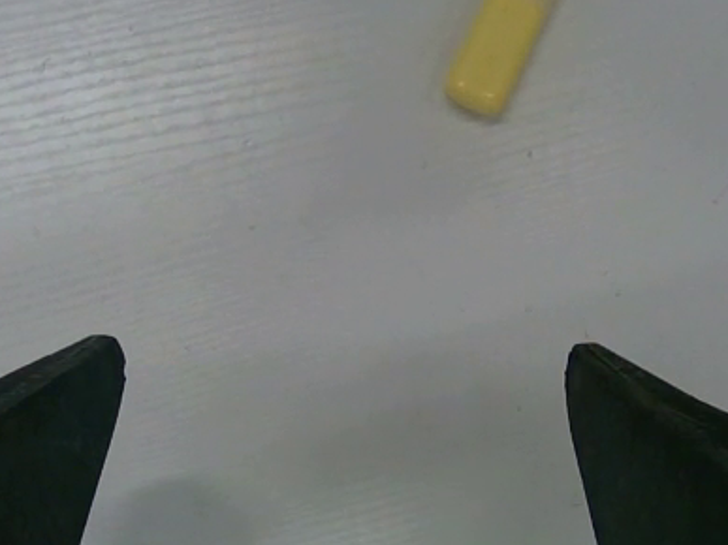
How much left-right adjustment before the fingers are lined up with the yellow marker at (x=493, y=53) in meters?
right by 0.050
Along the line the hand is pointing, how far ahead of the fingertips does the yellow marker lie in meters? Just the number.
0.144
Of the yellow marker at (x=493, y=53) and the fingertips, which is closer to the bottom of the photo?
the fingertips
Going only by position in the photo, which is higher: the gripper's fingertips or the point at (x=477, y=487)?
the gripper's fingertips
